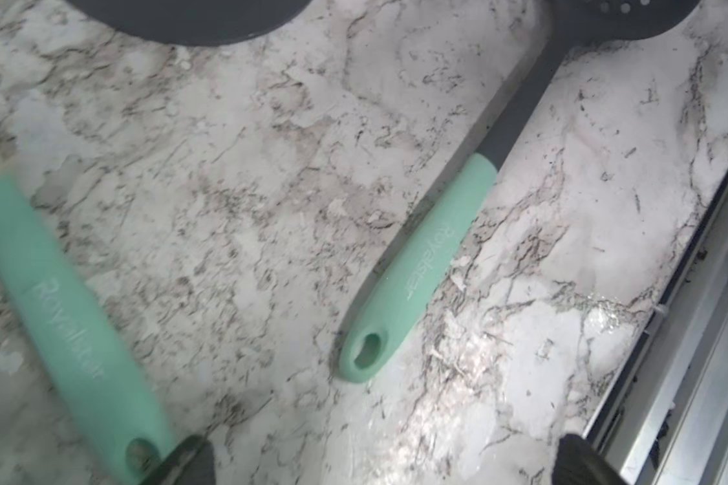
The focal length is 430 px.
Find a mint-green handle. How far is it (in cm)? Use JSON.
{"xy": [394, 307], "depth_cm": 17.0}
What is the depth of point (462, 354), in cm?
18.4
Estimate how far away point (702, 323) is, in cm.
22.9
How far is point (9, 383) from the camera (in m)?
0.13
